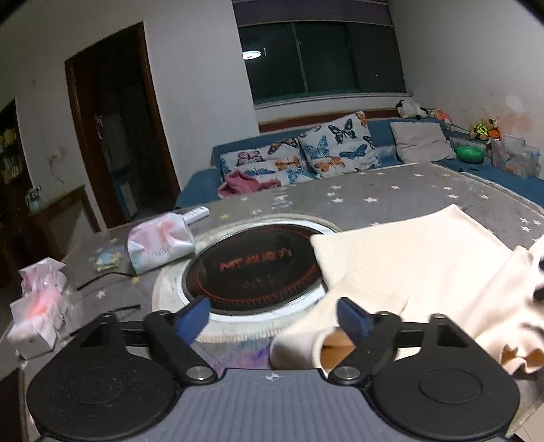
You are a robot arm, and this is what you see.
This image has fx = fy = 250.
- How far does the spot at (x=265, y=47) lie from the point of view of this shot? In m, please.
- Approx. 2.19 m
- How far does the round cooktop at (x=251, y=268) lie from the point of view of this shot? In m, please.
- Approx. 0.37 m
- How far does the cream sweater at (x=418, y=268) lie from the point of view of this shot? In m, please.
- Approx. 0.28 m
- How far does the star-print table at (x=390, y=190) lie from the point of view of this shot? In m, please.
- Approx. 0.53 m
